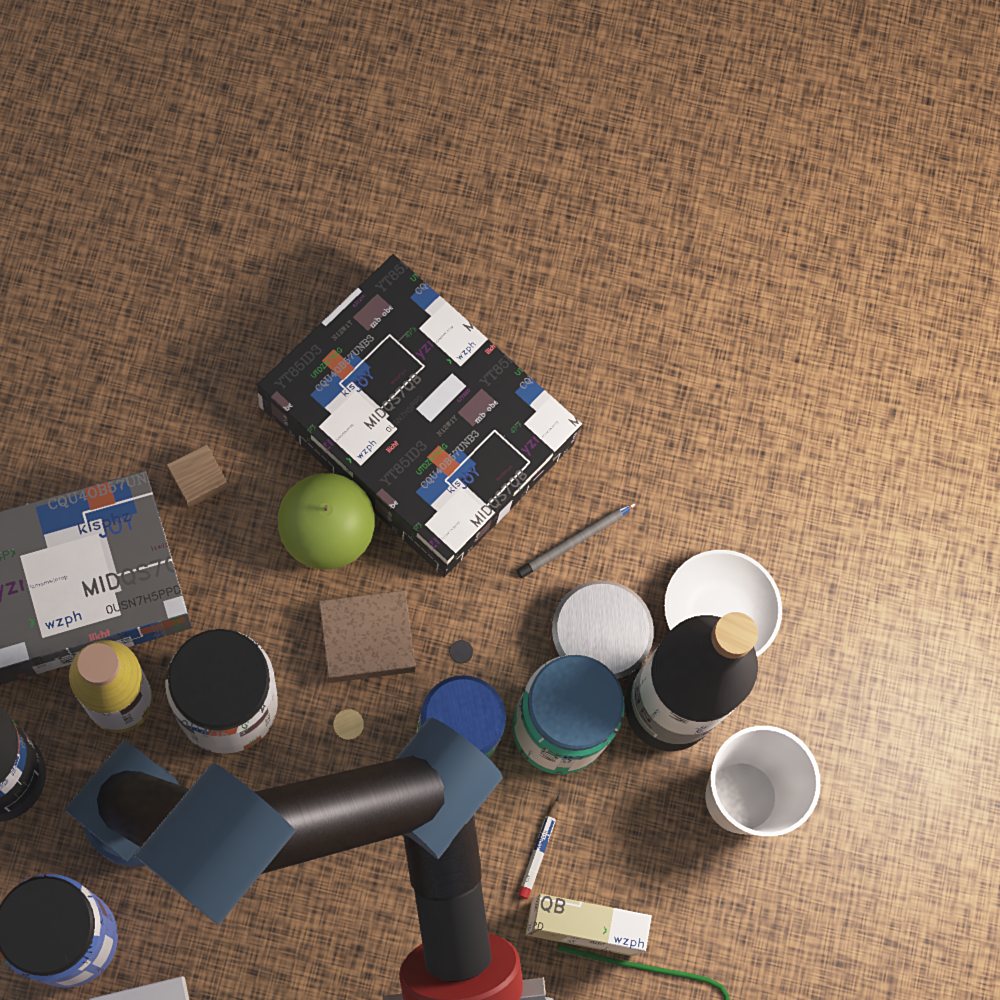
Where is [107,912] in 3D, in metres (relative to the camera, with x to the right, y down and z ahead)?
(-0.304, 0.319, 1.594)

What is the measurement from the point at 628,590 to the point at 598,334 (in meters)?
0.24

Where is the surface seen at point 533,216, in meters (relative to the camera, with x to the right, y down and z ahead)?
(0.030, -0.253, 1.837)

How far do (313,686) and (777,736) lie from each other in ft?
1.26

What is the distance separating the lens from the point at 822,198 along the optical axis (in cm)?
186.3

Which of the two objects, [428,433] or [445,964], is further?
[428,433]

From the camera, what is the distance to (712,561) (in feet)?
5.72

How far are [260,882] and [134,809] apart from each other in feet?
1.09

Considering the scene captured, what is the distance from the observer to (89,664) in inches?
60.62

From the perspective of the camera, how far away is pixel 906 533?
178.4 centimetres

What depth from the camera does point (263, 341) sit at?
178.6 cm

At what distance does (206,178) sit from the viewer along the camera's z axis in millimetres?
1822

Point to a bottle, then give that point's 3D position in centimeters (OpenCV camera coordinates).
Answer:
(111, 686), at (-29.5, 14.1, 156.0)

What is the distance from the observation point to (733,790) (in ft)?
5.60

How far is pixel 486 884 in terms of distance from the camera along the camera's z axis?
167.6 centimetres

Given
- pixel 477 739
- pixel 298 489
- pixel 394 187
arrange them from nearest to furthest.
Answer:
1. pixel 477 739
2. pixel 298 489
3. pixel 394 187

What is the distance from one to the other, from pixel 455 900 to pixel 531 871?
1.040ft

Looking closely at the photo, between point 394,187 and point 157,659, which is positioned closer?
point 157,659
